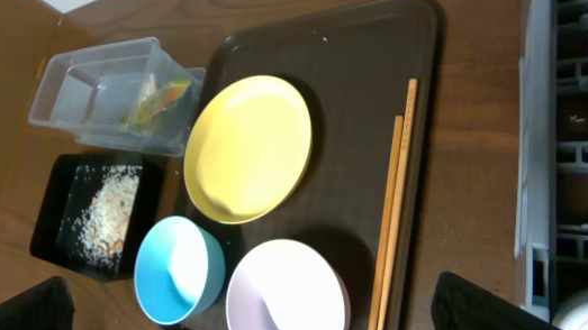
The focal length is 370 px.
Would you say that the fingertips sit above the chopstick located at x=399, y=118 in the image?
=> No.
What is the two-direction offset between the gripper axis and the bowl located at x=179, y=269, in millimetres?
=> Left by 85 mm, down by 229 mm.
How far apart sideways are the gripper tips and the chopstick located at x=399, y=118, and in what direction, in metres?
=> Right by 0.145 m.
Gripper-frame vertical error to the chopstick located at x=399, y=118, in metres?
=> Down by 0.025 m.
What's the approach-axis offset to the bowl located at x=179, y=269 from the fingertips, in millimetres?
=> ~294 mm.
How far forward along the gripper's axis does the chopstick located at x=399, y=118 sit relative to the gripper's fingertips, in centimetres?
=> ~26.6 cm.
